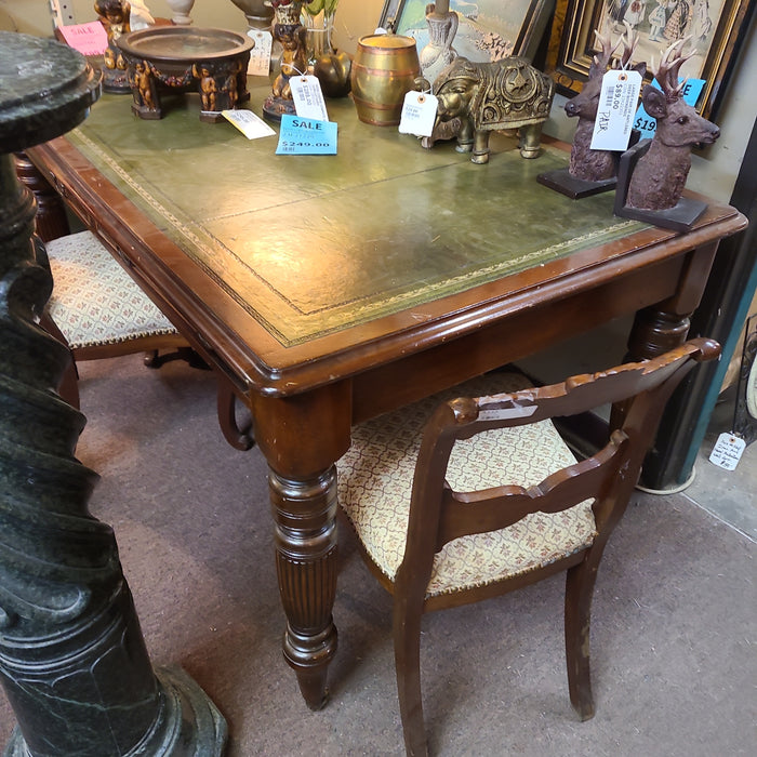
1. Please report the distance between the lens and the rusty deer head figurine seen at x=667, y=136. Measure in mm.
1636 mm
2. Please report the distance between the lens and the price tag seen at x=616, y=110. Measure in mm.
1693 mm
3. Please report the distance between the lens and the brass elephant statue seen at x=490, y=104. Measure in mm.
1791 mm
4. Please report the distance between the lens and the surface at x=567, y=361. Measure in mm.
2216 mm
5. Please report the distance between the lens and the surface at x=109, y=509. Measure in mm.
2099 mm
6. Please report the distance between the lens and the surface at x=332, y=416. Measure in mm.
1450 mm
